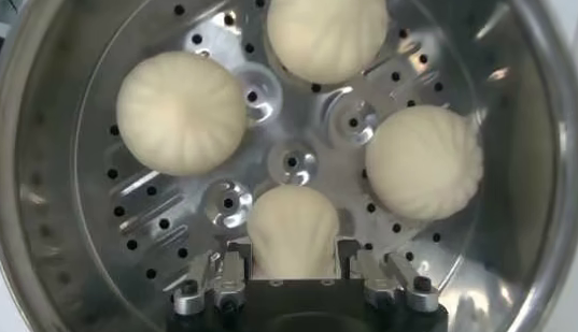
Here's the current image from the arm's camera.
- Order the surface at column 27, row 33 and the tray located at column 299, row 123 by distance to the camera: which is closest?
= surface at column 27, row 33
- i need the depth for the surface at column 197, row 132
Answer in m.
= 0.197
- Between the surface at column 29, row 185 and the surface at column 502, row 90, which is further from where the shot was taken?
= surface at column 502, row 90
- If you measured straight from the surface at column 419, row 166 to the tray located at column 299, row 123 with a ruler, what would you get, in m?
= 0.085
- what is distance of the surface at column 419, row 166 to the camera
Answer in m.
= 0.202
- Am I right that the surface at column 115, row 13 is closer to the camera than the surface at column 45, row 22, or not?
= Nope
